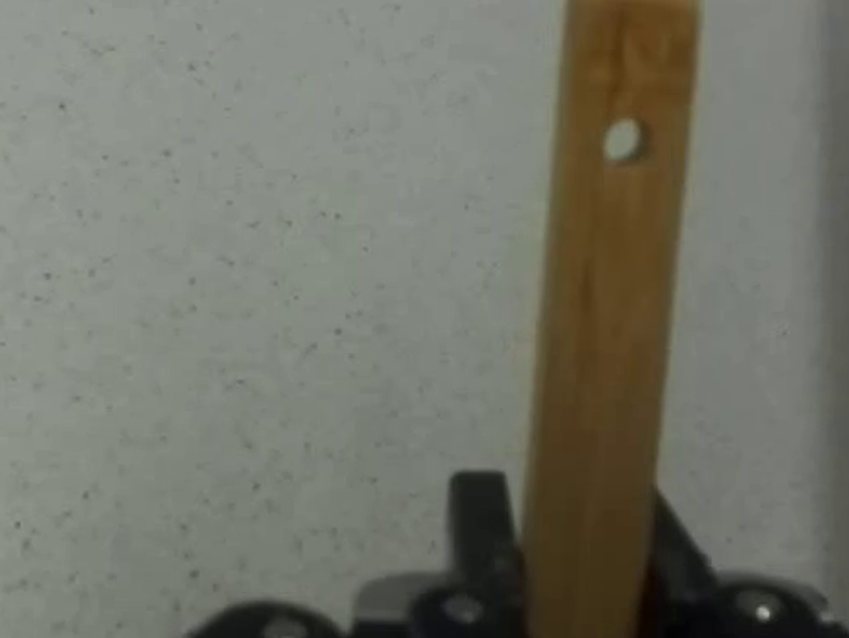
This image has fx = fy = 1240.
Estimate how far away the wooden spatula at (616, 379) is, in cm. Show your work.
True size ≈ 1.4 cm
Endpoints: (534, 373), (664, 384)
Size in the image = √((664 - 534)² + (384 - 373)²) = 130 px
Depth = focal length × true size / size in the image = 1240 × 1.4 / 130 = 13.4 cm
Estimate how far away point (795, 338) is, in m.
0.505
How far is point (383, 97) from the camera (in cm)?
42.4
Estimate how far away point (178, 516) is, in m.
0.323
